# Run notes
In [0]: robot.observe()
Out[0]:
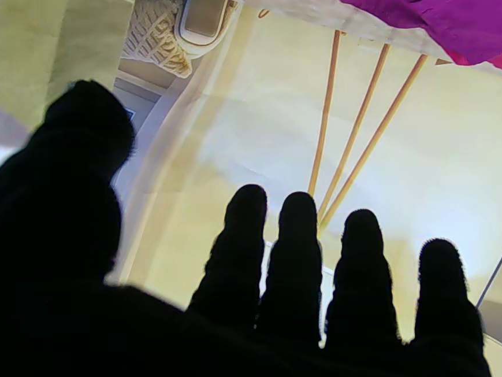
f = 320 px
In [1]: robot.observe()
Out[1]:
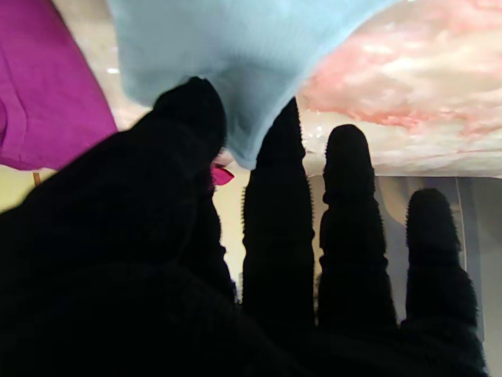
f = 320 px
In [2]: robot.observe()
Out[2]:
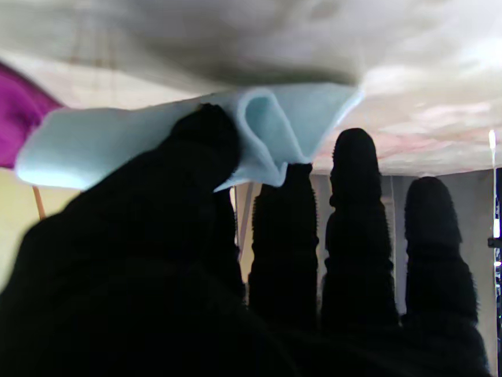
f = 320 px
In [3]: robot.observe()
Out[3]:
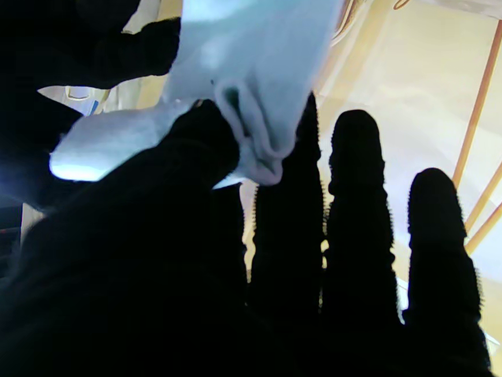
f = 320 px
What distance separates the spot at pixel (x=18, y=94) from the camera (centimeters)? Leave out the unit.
14.1
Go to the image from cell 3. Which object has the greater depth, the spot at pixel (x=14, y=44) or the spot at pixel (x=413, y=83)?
spot at pixel (x=413, y=83)
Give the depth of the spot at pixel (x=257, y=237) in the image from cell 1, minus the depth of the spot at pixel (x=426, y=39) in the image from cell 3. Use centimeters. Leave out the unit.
-39.3
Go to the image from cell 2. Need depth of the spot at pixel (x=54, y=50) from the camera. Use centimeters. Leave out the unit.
11.9
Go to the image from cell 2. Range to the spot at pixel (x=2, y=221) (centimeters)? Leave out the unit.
66.3
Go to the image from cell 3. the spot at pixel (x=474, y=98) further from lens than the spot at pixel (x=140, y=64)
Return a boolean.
True
